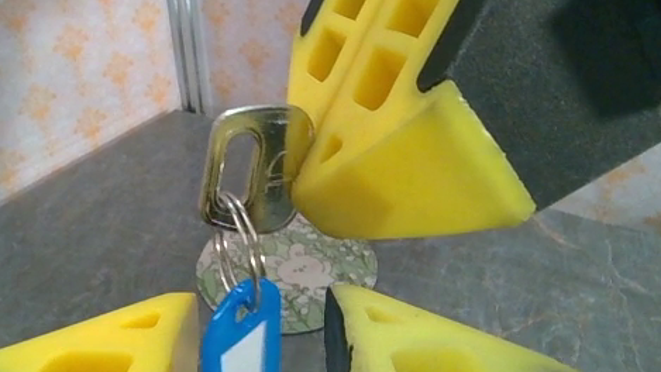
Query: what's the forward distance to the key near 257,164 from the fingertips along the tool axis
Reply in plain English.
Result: In the pointing direction, the distance still to close between the jaws and the key near 257,164 is 1.7 centimeters.
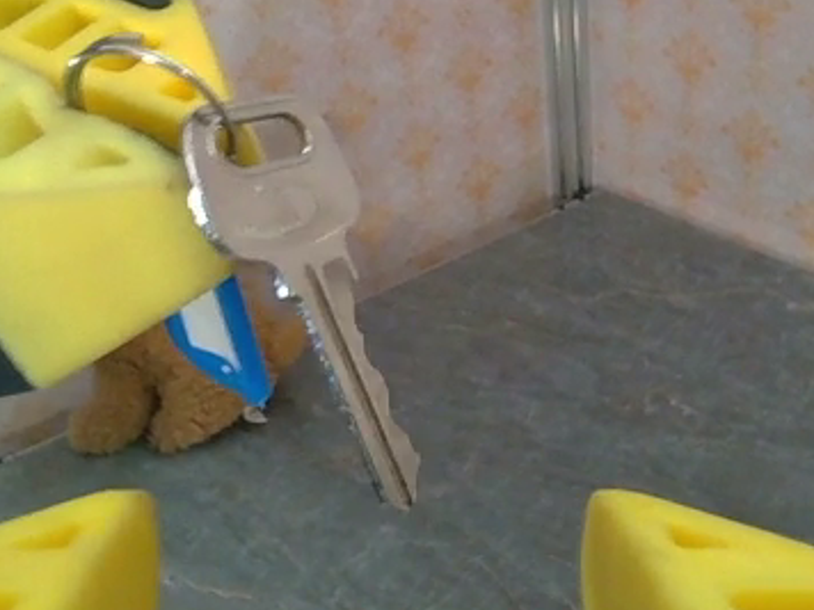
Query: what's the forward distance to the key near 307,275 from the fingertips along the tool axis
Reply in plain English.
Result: In the pointing direction, the distance still to close between the jaws and the key near 307,275 is 2.3 centimeters.
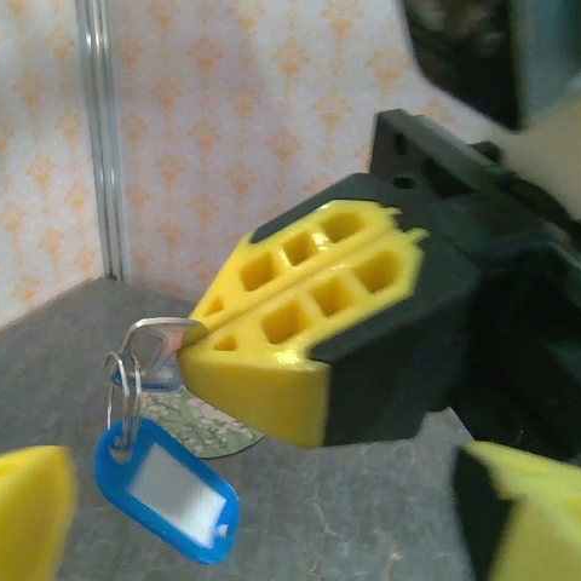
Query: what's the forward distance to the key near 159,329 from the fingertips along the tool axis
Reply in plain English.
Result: In the pointing direction, the distance still to close between the jaws and the key near 159,329 is 2.8 centimeters.
